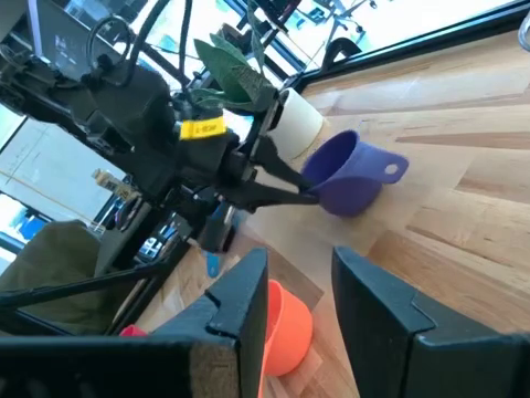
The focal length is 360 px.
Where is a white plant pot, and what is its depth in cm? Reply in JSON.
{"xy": [295, 122], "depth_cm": 56.4}
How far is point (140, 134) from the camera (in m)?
0.325
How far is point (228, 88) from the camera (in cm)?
51.6
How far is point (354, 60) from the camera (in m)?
0.605
